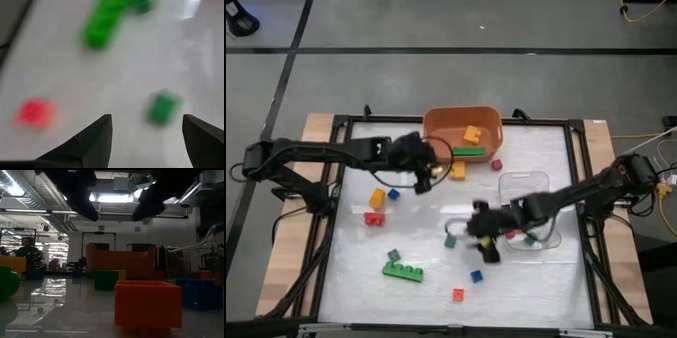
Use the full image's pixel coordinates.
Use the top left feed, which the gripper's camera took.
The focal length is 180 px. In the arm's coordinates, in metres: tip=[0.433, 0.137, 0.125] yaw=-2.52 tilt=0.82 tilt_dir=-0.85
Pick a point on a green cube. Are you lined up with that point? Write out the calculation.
Green cube: pixel (163, 108)
Where the gripper would land if it went straight down: (149, 154)
Error right in the image ≈ 0.018 m
Error up in the image ≈ 0.045 m
Image right, in the arm's axes = (cos(yaw), sin(yaw)) = (cos(-2.52), sin(-2.52)) = (-0.813, -0.582)
Image up, in the arm's axes = (-sin(yaw), cos(yaw)) = (0.582, -0.813)
Move = error right × image right + error up × image up = 0.018 × (-0.813, -0.582) + 0.045 × (0.582, -0.813) = (0.012, -0.047) m
Goal = tip + move = (0.433, 0.137) + (0.012, -0.047) = (0.445, 0.090) m
Length of the move = √(0.012² + (-0.047)²) = 0.049 m
Lined up (within 0.02 m)? 0.049 ≥ 0.02, so no
